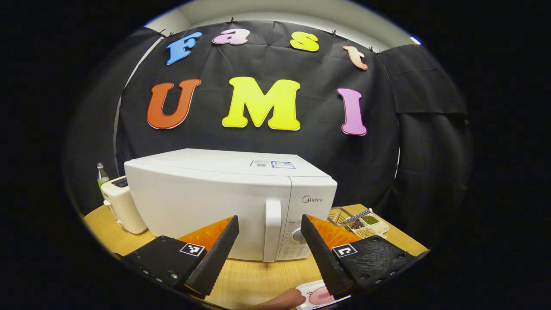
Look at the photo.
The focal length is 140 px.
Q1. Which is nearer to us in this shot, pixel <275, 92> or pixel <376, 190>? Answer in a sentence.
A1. Pixel <275, 92> is closest.

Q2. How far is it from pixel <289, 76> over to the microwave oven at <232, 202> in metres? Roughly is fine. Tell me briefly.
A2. Just about 0.68m.

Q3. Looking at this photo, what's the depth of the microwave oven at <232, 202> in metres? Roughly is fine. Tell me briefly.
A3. Approximately 0.18m.

